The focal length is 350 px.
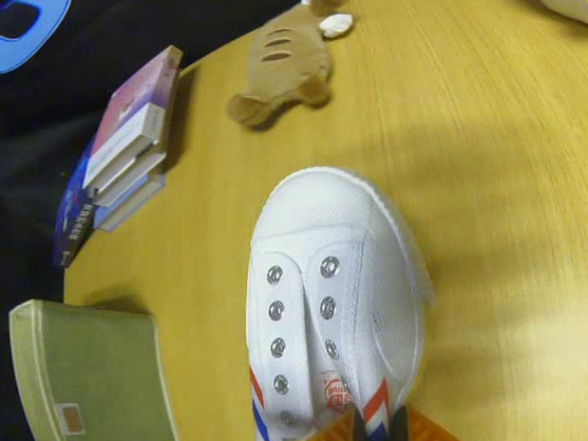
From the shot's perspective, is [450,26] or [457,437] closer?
[457,437]

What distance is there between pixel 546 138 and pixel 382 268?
0.659 ft

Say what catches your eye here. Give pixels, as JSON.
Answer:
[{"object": "green box", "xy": [96, 397]}]

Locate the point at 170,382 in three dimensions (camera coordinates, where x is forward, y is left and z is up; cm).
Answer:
(36.7, 16.6, -21.4)

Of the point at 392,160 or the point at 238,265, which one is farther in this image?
the point at 238,265

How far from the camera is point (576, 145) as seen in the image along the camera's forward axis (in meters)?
0.193

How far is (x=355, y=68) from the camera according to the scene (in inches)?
13.94

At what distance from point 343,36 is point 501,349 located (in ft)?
1.445

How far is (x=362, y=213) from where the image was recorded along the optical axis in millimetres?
137

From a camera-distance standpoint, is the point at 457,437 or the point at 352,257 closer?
the point at 352,257

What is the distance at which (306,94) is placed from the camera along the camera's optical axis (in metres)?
0.344

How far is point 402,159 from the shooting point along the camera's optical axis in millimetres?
276

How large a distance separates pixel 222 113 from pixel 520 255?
0.426 metres

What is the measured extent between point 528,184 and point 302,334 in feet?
0.661

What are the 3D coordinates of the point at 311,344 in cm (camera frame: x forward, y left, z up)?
(12.9, -0.6, -5.6)

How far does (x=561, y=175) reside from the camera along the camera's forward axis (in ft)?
0.641

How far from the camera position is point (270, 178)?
1.172 feet

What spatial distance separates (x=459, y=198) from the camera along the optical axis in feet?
0.776
